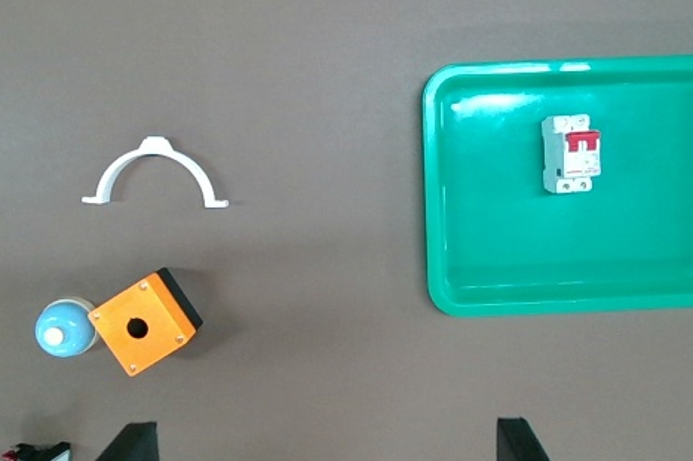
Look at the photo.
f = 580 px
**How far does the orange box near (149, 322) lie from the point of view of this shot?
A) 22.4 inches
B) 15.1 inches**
A

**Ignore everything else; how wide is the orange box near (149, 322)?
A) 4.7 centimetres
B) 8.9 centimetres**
B

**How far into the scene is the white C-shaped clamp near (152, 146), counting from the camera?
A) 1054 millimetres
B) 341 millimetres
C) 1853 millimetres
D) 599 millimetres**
D

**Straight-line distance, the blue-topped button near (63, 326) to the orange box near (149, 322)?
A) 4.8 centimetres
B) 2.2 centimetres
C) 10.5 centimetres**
C

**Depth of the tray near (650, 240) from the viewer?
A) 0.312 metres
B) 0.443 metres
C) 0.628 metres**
C

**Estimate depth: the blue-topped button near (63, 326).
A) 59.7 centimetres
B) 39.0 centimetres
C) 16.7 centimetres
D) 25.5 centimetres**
A

